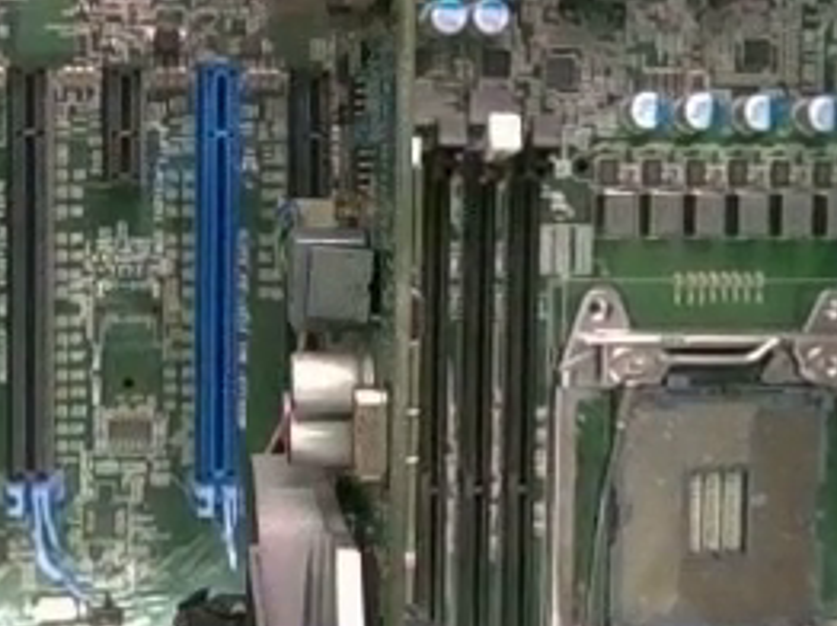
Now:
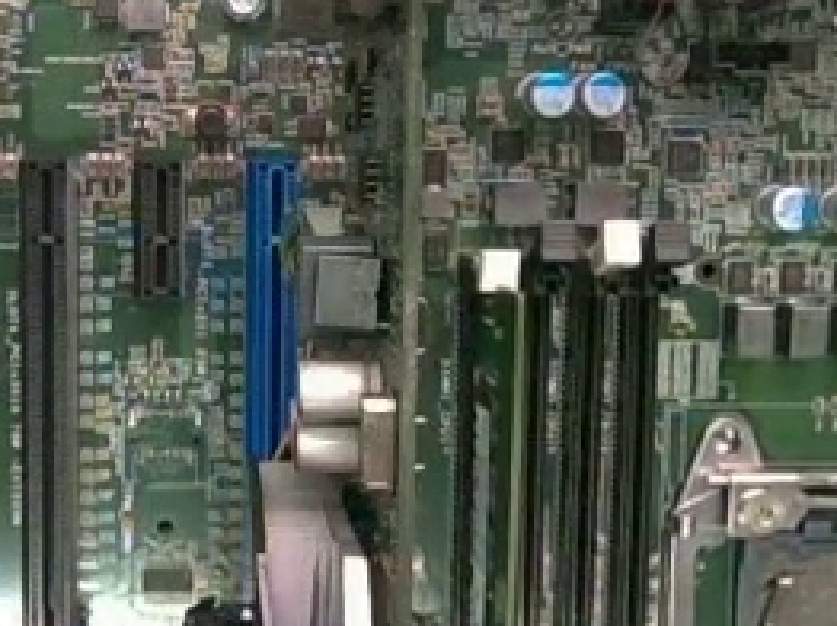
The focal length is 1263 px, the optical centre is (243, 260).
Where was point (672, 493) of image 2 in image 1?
[556, 354]
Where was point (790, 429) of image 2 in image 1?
[654, 300]
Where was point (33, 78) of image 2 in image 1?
[19, 3]
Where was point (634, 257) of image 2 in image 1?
[516, 144]
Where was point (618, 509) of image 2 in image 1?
[509, 367]
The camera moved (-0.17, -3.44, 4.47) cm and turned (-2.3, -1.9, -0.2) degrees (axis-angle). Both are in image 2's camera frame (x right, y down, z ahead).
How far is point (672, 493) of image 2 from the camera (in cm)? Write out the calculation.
Match in image 1: (556, 354)
Lens distortion: small
Without the rotation = (556, 354) rotated by (2.3, 1.9, 0.2) degrees = (600, 305)
Shift in y = 305 - 493 = -188 px
Pixels from centre = 305 - 260 = 45 px
Depth = (focal length * move down - pixels from centre * move ahead) / shift = (1263 * (-3.44) - 45 * 4.47) / (-188) = (-4344.72 - 201.15) / (-188) = -4545.87 / (-188) = 24.2 cm
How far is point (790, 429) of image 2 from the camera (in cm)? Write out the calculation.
Match in image 1: (654, 300)
Lens distortion: small
Without the rotation = (654, 300) rotated by (2.3, 1.9, 0.2) degrees = (701, 251)
Shift in y = 251 - 429 = -178 px
Pixels from centre = 251 - 260 = -9 px
Depth = (focal length * move down - pixels from centre * move ahead) / shift = (1263 * (-3.44) - (-9) * 4.47) / (-178) = (-4344.72 - (-40.23)) / (-178) = -4304.49 / (-178) = 24.2 cm
